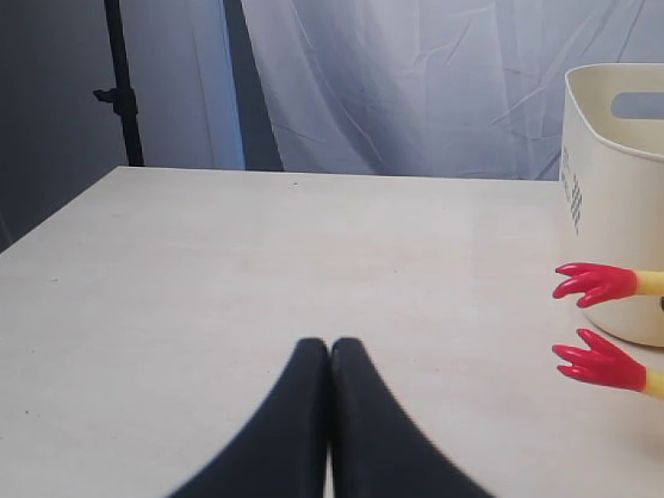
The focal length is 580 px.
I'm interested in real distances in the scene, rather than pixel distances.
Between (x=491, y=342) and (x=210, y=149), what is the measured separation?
81.5 centimetres

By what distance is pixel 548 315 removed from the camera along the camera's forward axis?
45.4 centimetres

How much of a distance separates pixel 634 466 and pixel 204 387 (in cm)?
26.3

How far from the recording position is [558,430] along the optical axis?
360mm

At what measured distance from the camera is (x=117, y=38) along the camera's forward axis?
2.563ft

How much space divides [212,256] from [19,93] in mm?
928

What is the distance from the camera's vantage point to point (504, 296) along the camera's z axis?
1.567 feet

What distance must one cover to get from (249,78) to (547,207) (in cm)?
58.8

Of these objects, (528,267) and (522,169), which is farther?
(522,169)

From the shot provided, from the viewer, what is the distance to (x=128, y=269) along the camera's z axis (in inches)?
21.08

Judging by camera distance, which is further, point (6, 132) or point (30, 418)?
point (6, 132)

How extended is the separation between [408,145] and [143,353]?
0.569 m

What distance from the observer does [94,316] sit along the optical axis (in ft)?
1.561

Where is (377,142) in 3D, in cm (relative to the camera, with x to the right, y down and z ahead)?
(7.1, -16.7, 91.3)

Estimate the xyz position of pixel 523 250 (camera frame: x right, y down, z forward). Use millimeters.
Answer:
(174, 1, 538)

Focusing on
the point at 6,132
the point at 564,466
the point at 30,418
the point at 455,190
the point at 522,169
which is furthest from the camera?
the point at 6,132

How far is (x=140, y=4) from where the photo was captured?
1014 mm

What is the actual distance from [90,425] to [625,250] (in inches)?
14.05

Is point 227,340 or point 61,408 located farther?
point 227,340

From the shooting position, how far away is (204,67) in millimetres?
1036

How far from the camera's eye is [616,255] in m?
0.389

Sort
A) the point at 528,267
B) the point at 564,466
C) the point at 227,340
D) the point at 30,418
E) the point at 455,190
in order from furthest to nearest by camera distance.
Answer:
the point at 455,190 > the point at 528,267 > the point at 227,340 > the point at 30,418 > the point at 564,466

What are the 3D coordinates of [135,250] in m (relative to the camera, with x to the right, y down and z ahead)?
(-0.189, 0.002, 0.565)
